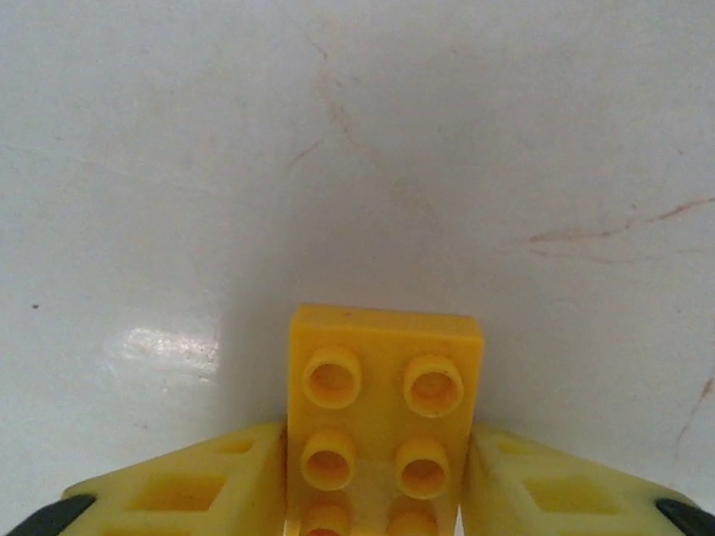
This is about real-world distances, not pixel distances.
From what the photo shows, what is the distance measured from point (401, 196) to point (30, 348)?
7.7cm

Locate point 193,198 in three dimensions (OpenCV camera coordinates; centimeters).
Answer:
(-2.8, -1.2, 8.3)

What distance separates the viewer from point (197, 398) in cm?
9.4

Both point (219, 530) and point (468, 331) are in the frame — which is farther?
point (468, 331)

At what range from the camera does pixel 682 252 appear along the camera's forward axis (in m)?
0.080

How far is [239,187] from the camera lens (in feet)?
0.270

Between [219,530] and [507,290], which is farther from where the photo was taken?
[507,290]

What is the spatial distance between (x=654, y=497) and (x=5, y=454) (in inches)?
4.70

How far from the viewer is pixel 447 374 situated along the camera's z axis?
2.96 inches

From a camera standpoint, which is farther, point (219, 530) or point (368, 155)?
point (368, 155)

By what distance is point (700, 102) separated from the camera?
7.4cm

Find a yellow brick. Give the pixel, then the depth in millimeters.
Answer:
(383, 409), 80 millimeters

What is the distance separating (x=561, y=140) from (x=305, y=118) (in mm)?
41

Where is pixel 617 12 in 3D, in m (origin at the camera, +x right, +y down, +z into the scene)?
(0.039, -0.038, 0.071)

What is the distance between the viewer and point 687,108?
74 mm

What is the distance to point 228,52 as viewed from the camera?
0.076 m

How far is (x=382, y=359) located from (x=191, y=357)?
38 mm

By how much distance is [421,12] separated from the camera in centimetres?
7.3
